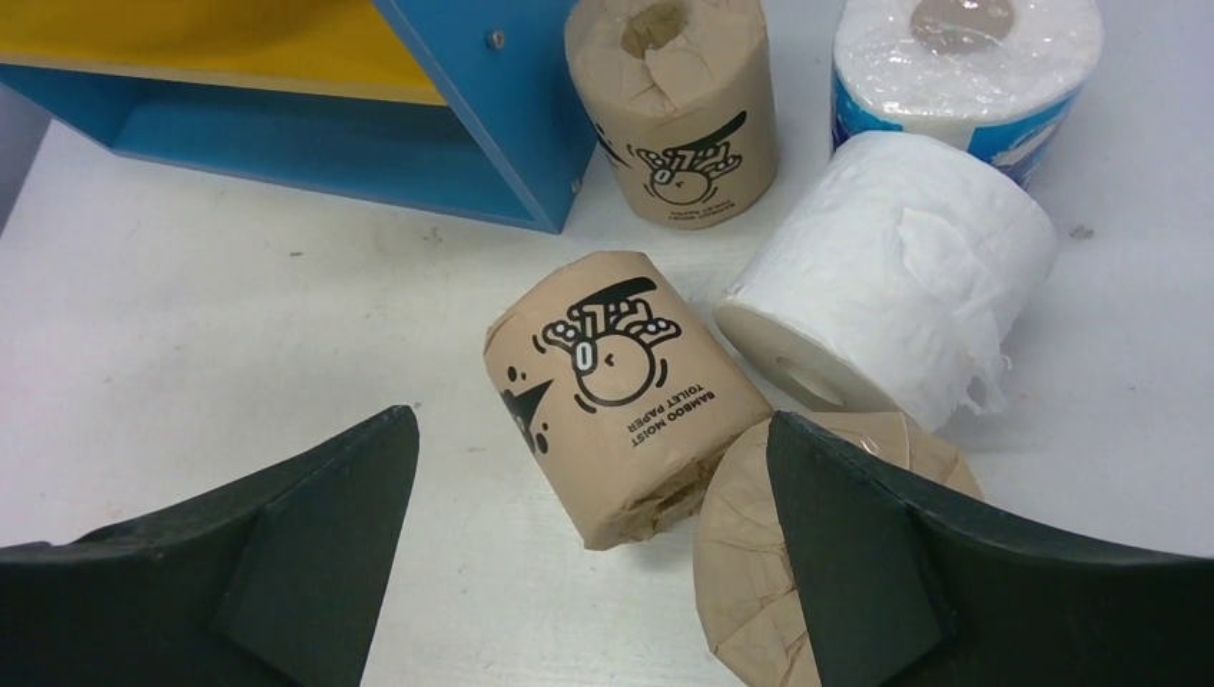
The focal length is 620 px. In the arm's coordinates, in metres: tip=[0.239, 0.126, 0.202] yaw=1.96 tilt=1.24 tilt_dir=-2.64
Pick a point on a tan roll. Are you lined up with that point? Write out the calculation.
Tan roll: pixel (614, 388)
Where the gripper would land if lowered vertically: (678, 480)
Gap right in the image ≈ -0.024 m
Gap up in the image ≈ 0.039 m
Image right, in the arm's axes = (cos(yaw), sin(yaw)) = (cos(1.96), sin(1.96)) = (-0.379, 0.925)
Image up, in the arm's axes = (-sin(yaw), cos(yaw)) = (-0.925, -0.379)
Move = gap right × image right + gap up × image up = -0.024 × (-0.379, 0.925) + 0.039 × (-0.925, -0.379) = (-0.027, -0.037) m
Goal = tip + move = (0.239, 0.126) + (-0.027, -0.037) = (0.212, 0.089) m
Length of the move = √((-0.027)² + (-0.037)²) = 0.046 m
Lined up (within 0.02 m)? 0.046 ≥ 0.02, so no
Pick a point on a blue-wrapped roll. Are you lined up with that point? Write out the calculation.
Blue-wrapped roll: pixel (967, 65)
Where the gripper would land if lowered vertically: (678, 480)
Gap right in the image ≈ 0.132 m
Gap up in the image ≈ 0.162 m
Image right, in the arm's axes = (cos(yaw), sin(yaw)) = (cos(1.96), sin(1.96)) = (-0.379, 0.925)
Image up, in the arm's axes = (-sin(yaw), cos(yaw)) = (-0.925, -0.379)
Move = gap right × image right + gap up × image up = 0.132 × (-0.379, 0.925) + 0.162 × (-0.925, -0.379) = (-0.200, 0.061) m
Goal = tip + move = (0.239, 0.126) + (-0.200, 0.061) = (0.039, 0.187) m
Length of the move = √((-0.200)² + 0.061²) = 0.209 m
Lined up (within 0.02 m)? 0.209 ≥ 0.02, so no
